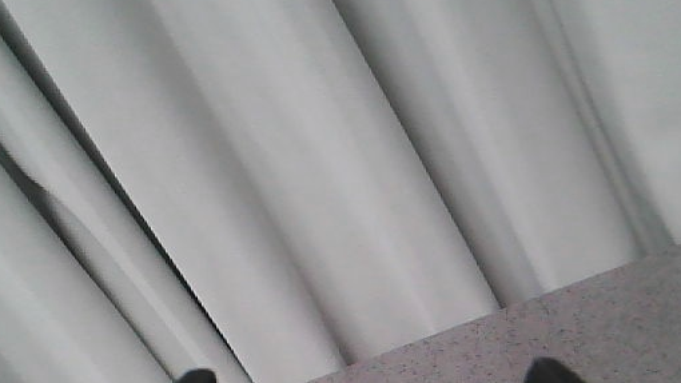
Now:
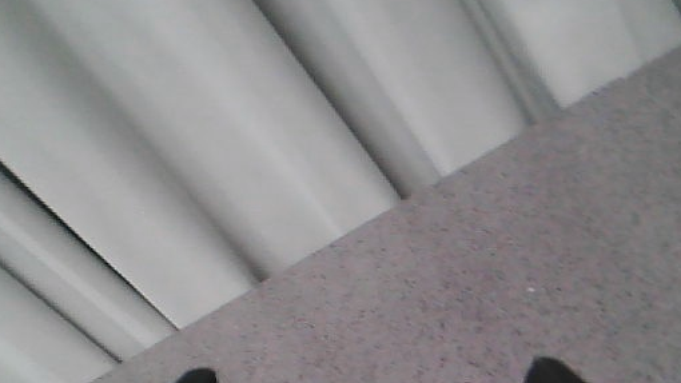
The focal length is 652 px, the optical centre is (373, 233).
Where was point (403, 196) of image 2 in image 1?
[503, 305]
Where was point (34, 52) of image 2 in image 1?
[190, 126]
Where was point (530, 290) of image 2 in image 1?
out of view
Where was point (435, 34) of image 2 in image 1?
[560, 156]
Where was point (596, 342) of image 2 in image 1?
out of view
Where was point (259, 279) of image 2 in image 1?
[348, 362]
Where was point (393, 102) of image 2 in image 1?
[507, 213]
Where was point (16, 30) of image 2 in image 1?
[180, 105]
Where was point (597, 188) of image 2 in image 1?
out of view
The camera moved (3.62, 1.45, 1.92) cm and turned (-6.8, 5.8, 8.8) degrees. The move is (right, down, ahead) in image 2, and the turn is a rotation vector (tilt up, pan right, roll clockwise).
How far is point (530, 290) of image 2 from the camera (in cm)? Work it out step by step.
In image 1: out of view, so can't triangulate
Estimated depth ≈ 44.7 cm
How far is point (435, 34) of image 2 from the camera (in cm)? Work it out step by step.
In image 1: (560, 156)
Lens distortion: small
With the camera's turn undone = (560, 156) rotated by (6.8, -5.8, -8.8) degrees = (474, 56)
Parallax in x = 474 − 435 = 39 px
Pixels from centre = 474 − 373 = 101 px
Depth = (focal length × move right − pixels from centre × move ahead) / parallax = (652 × 3.62 − 101 × 1.92) / 39 = (2360.24 − 193.92) / 39 = 2166.32 / 39 = 55.5 cm
